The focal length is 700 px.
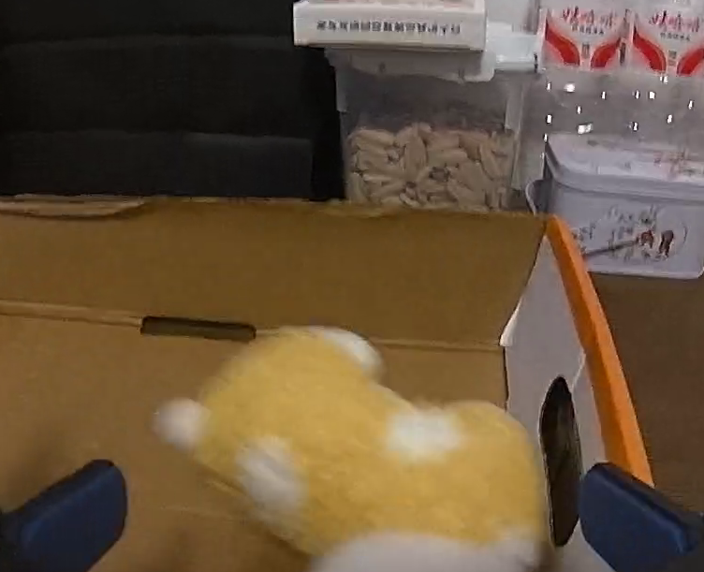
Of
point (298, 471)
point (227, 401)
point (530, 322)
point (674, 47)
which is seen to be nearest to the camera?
point (298, 471)

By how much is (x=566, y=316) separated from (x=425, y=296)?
8.6 cm

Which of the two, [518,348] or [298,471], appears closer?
[298,471]

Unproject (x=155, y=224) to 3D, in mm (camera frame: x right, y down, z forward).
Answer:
(-91, -29, 313)

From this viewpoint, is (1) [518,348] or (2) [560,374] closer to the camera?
(2) [560,374]

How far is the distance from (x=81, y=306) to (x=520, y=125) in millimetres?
263

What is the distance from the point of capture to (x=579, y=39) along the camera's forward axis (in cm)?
41.8

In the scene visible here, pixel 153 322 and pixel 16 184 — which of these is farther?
pixel 16 184

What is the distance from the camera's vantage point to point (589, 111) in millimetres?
438

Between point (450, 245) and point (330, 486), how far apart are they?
0.144 m

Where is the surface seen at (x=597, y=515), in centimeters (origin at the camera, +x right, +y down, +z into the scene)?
(4.4, 4.1, 11.6)

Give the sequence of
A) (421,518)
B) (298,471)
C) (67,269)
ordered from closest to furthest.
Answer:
(421,518), (298,471), (67,269)

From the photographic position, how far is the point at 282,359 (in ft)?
0.736

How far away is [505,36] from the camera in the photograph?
0.359 metres

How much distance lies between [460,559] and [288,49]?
0.314 m

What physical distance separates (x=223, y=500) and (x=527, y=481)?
0.117m

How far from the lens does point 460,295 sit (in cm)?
31.3

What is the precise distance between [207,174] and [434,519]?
12.46 inches

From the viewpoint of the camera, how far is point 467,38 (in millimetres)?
330

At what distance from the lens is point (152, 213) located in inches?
12.25

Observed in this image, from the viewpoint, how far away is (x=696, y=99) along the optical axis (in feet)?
1.390

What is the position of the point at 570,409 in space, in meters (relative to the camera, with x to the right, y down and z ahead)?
(0.070, 0.040, 0.215)

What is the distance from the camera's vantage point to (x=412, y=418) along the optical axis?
198 millimetres
